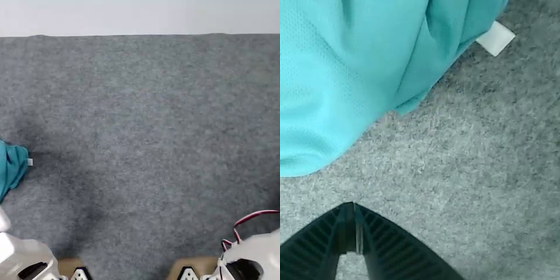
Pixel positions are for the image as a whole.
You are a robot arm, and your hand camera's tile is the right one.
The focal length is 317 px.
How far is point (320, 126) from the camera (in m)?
0.162
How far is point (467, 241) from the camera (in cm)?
22.2
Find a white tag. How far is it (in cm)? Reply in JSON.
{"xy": [494, 38], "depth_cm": 15.0}
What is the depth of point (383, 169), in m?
0.193
